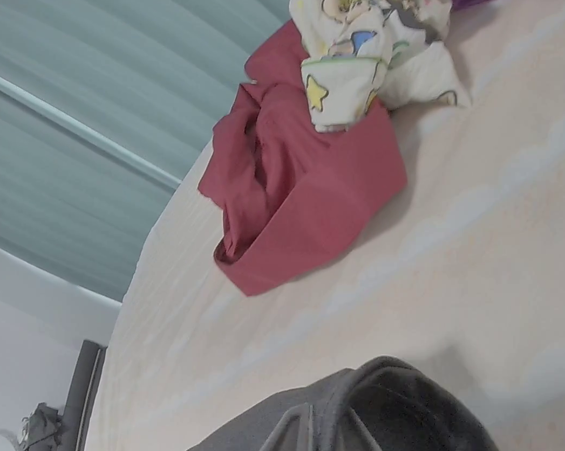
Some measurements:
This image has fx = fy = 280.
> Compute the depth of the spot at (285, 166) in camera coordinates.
Roughly 8.9 inches
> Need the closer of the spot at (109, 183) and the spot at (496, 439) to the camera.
The spot at (496, 439)
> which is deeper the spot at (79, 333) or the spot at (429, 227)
The spot at (79, 333)
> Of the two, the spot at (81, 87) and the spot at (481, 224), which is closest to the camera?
The spot at (481, 224)
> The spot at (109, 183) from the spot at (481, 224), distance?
Roughly 78.3 inches
